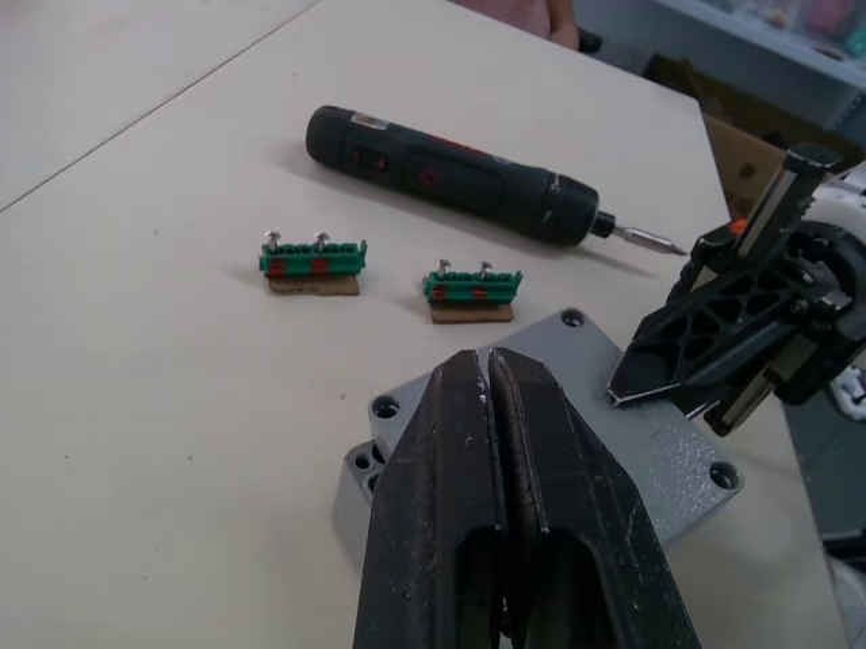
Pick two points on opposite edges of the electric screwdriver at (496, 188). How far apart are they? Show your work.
True span ≈ 3.4 cm
Endpoints: (487, 218), (506, 160)
Span in pixels = sqrt((506 - 487)^2 + (218 - 160)^2) = 61 px
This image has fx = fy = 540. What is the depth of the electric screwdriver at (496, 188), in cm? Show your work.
Depth = focal length * true span / span in pixels = 540 * 3.4 / 61 = 30.1 cm
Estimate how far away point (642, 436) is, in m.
0.141
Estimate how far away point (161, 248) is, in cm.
24.0
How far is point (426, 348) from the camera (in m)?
0.244
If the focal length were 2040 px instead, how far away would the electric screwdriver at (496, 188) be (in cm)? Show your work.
Depth = focal length * true span / span in pixels = 2040 * 3.4 / 61 = 113.7 cm
